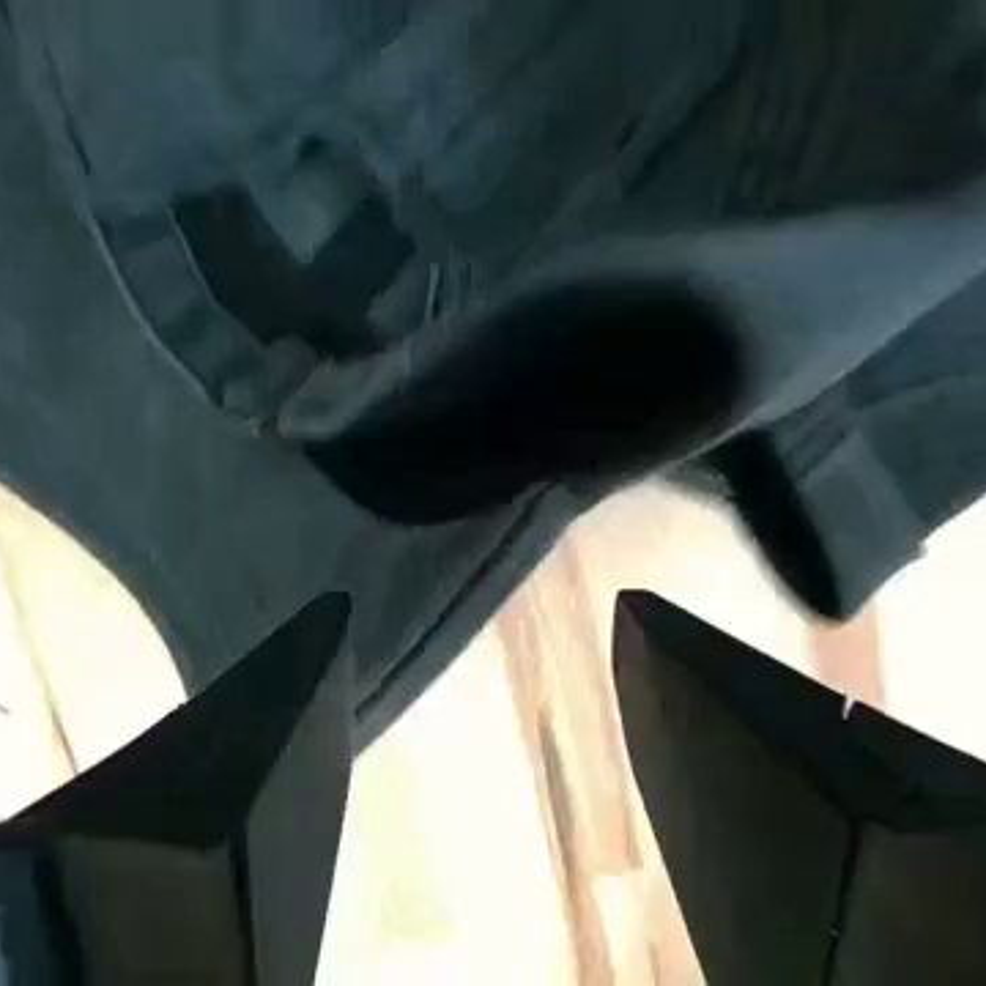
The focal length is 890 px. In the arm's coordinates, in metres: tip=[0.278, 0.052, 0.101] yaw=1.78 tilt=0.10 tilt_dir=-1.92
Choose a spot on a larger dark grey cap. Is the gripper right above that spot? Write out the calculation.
Larger dark grey cap: at (453, 250)
Where the gripper would land: (503, 426)
Error right in the image ~ -0.013 m
Error up in the image ~ 0.041 m
Image right, in the arm's axes = (cos(yaw), sin(yaw)) = (cos(1.78), sin(1.78)) = (-0.208, 0.978)
Image up, in the arm's axes = (-sin(yaw), cos(yaw)) = (-0.978, -0.208)
Move = error right * image right + error up * image up = -0.013 * (-0.208, 0.978) + 0.041 * (-0.978, -0.208) = (-0.037, -0.021) m
New position = tip + move = (0.278, 0.052) + (-0.037, -0.021) = (0.241, 0.031) m
Distance to move = sqrt((-0.037)**2 + (-0.021)**2) = 0.043 m
Lined up (within 0.02 m)? 0.043 >= 0.02, so no
